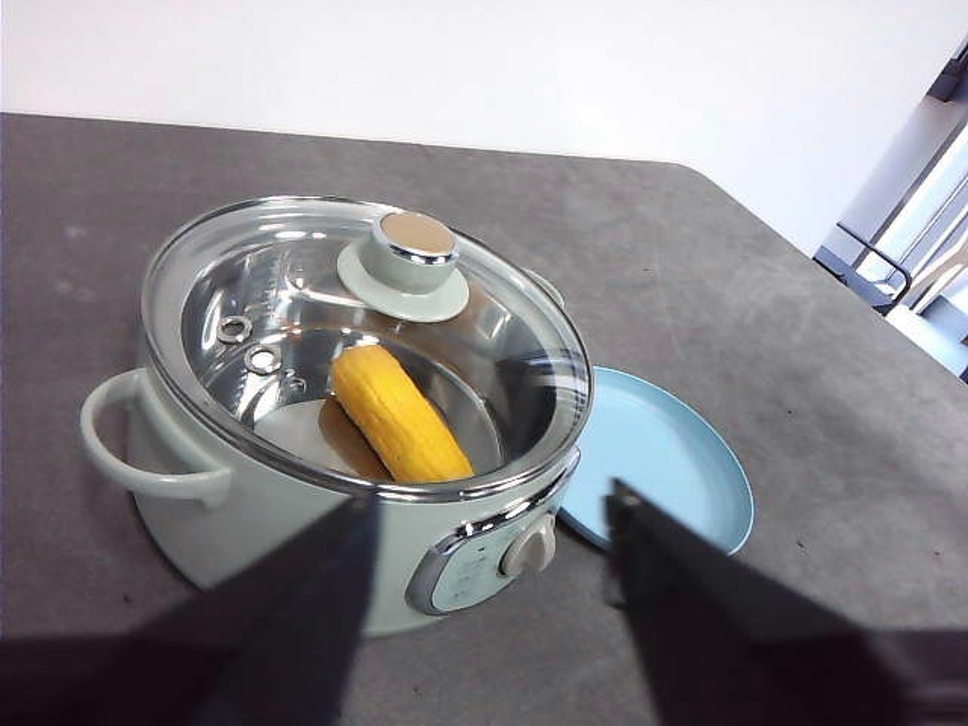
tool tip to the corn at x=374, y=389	11.3 in
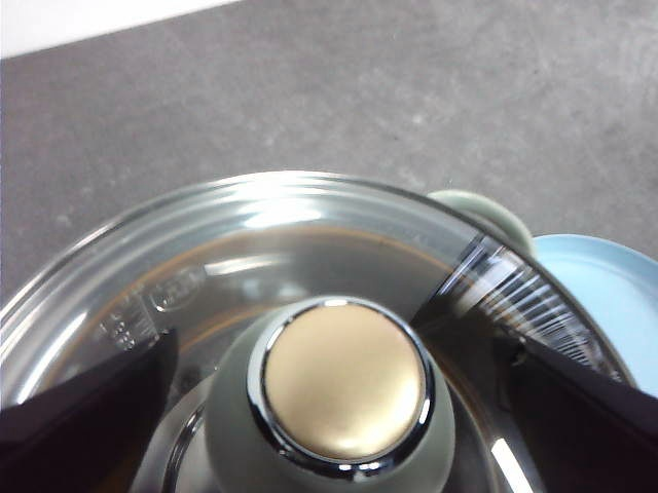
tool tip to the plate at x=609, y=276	12.9 in
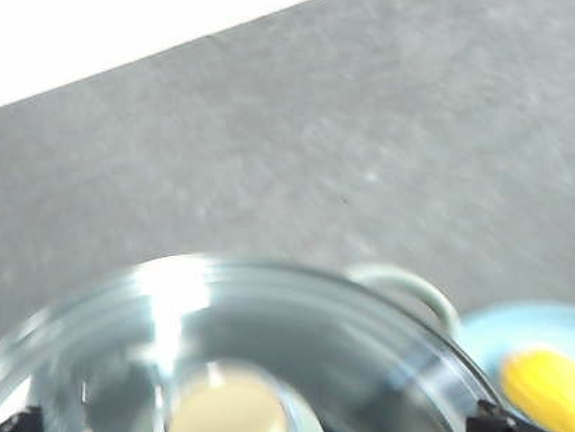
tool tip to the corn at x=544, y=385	12.4 in
